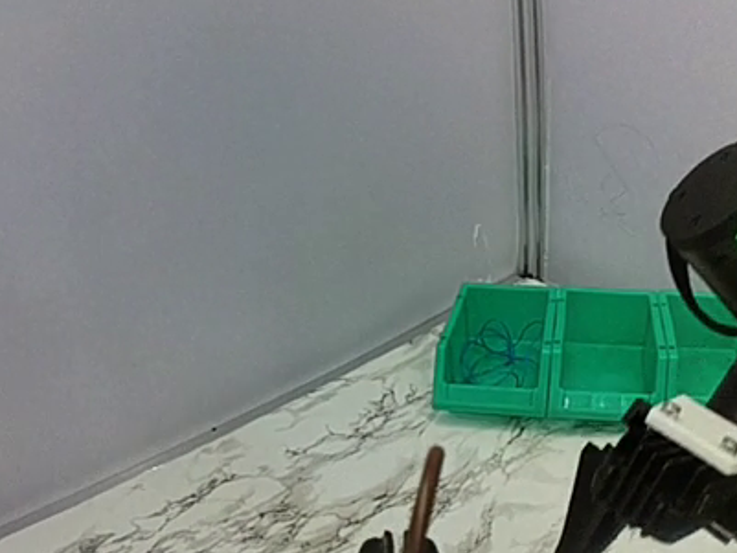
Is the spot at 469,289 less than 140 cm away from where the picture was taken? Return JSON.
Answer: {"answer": true}
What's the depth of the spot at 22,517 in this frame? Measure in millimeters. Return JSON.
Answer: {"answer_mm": 567}
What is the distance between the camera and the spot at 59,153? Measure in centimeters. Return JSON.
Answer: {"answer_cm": 50.7}
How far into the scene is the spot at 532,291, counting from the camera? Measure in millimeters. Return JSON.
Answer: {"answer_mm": 725}
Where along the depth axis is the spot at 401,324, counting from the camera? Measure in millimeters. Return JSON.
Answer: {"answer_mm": 839}
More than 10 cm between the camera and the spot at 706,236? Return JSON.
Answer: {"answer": true}
